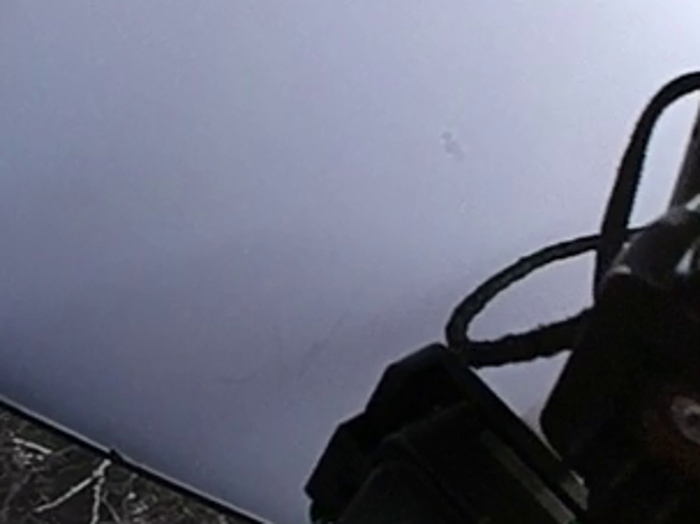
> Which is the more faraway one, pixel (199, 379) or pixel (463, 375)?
Pixel (199, 379).
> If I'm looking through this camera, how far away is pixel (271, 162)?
714 millimetres.
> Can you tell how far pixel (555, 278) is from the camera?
702 millimetres.
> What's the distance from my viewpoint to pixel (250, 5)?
681 millimetres.
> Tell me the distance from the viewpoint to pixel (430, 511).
138 millimetres.
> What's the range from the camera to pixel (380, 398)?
166 millimetres.
